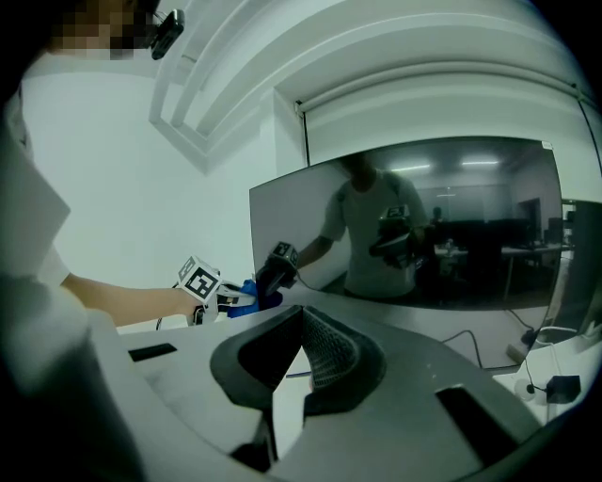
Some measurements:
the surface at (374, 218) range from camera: 7.4 in
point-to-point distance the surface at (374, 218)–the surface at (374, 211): 0.4 in
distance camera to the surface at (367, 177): 7.4 in
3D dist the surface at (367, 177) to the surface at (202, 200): 47.7 in
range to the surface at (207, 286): 10.1 in
